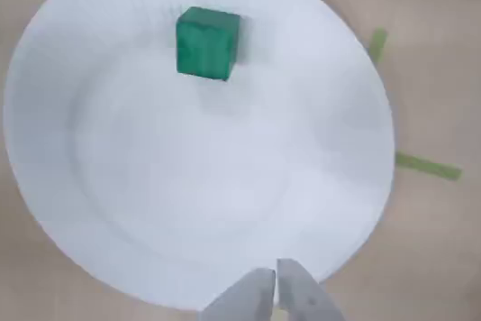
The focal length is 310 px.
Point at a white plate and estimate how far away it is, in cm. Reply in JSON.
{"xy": [117, 188], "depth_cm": 17.2}
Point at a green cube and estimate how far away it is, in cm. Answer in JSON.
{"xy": [206, 42], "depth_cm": 10.9}
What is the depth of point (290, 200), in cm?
15.8
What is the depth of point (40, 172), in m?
0.167
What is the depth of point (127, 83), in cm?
14.6
